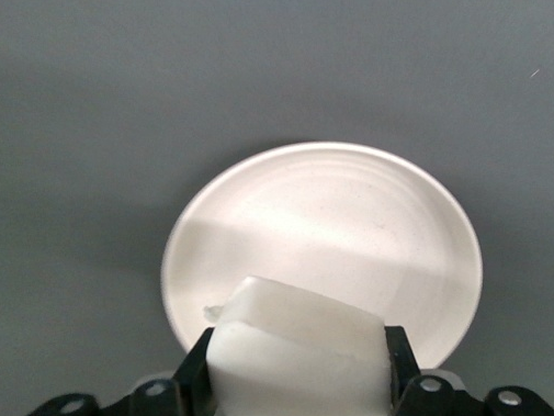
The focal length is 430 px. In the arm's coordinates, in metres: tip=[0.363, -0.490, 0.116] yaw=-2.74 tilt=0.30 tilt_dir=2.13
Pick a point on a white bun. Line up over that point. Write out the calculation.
White bun: at (292, 343)
Going straight down, the gripper lands at: (305, 365)
Offset right in the picture ≈ -0.003 m
Offset up in the picture ≈ 0.035 m
Picture right, in the arm's axes = (cos(yaw), sin(yaw)) = (cos(-2.74), sin(-2.74)) = (-0.920, -0.391)
Picture up, in the arm's axes = (-sin(yaw), cos(yaw)) = (0.391, -0.920)
Move = offset right * picture right + offset up * picture up = -0.003 * (-0.920, -0.391) + 0.035 * (0.391, -0.920) = (0.016, -0.031) m
New position = tip + move = (0.363, -0.490) + (0.016, -0.031) = (0.379, -0.521) m
Length of the move = sqrt(0.016^2 + (-0.031)^2) = 0.035 m
Already lined up (within 0.02 m)? 0.035 >= 0.02, so no
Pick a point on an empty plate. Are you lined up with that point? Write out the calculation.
Empty plate: at (341, 221)
Going straight down, the gripper lands at: (305, 365)
Offset right in the picture ≈ 0.022 m
Offset up in the picture ≈ 0.007 m
Picture right, in the arm's axes = (cos(yaw), sin(yaw)) = (cos(-2.74), sin(-2.74)) = (-0.920, -0.391)
Picture up, in the arm's axes = (-sin(yaw), cos(yaw)) = (0.391, -0.920)
Move = offset right * picture right + offset up * picture up = 0.022 * (-0.920, -0.391) + 0.007 * (0.391, -0.920) = (-0.018, -0.015) m
New position = tip + move = (0.363, -0.490) + (-0.018, -0.015) = (0.345, -0.505) m
Length of the move = sqrt((-0.018)^2 + (-0.015)^2) = 0.023 m
Lined up (within 0.02 m)? 0.023 >= 0.02, so no
